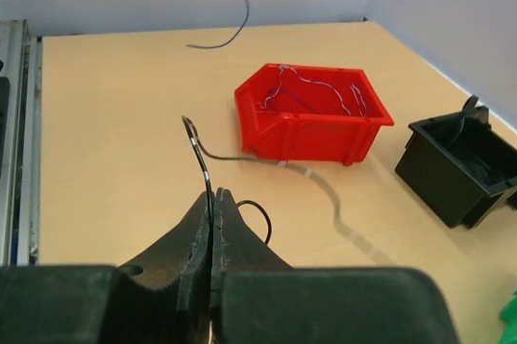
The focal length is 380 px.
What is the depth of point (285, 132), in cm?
44.3
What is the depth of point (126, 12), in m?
0.717
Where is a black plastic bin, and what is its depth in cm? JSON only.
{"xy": [459, 166], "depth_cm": 40.6}
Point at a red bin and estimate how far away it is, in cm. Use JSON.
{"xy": [299, 99], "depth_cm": 54.2}
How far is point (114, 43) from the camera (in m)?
0.663
